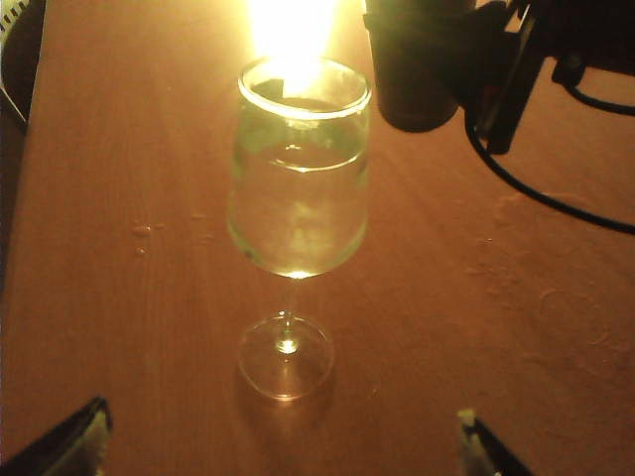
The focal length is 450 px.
Question: I'm checking: the point at (238, 41) further than 2000 mm from the camera?
A. Yes
B. No
Answer: B.

Question: Where along the depth axis is the point at (243, 308), counting from the camera?
A. 376 mm
B. 576 mm
C. 882 mm
Answer: A.

Question: Of the two, the point at (286, 312) and the point at (26, 118), which is closest to the camera?
A. the point at (286, 312)
B. the point at (26, 118)
Answer: A.

Question: When you look at this picture and think about how far things are from the camera, which would you say is nearer, the point at (174, 322) or the point at (88, 416)?
A. the point at (88, 416)
B. the point at (174, 322)
Answer: A.

Question: Can you tell how far the point at (510, 459) is from the camera?
A. 19 mm
B. 40 mm
C. 84 mm
D. 9 mm
Answer: C.

Question: The point at (238, 41) and the point at (510, 459): distance?
A. 388 mm
B. 553 mm
C. 788 mm
Answer: C.

Question: Taking depth into account, what's the distance between the point at (26, 118) and the point at (243, 308)?
A. 112 mm
B. 395 mm
C. 210 mm
Answer: B.

